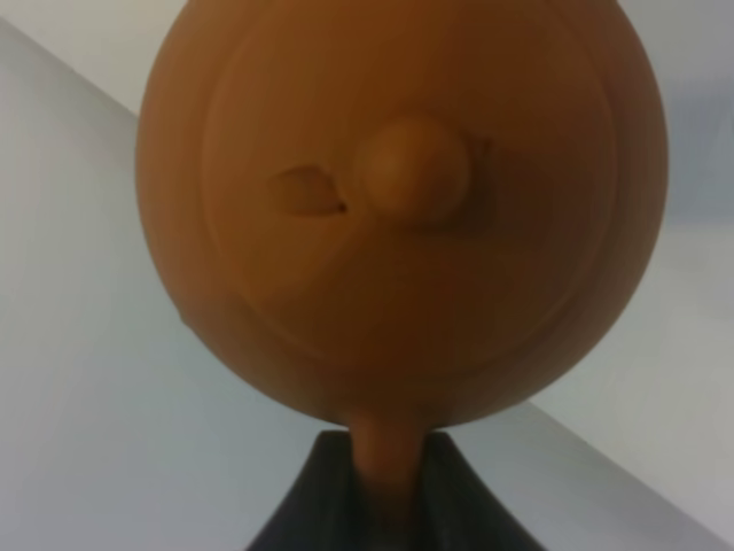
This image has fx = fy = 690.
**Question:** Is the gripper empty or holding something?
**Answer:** The gripper is holding something between its dark fingers.

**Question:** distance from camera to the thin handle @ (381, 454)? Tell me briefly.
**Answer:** Around 9.8 centimetres.

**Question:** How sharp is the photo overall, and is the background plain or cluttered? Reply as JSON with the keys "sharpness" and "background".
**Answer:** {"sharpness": "soft", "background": "plain"}

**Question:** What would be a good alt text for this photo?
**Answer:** A round orange-brown object with a knob in the middle is held up in front of a pale background.

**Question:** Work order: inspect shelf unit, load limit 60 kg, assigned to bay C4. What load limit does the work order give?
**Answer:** 60 kg

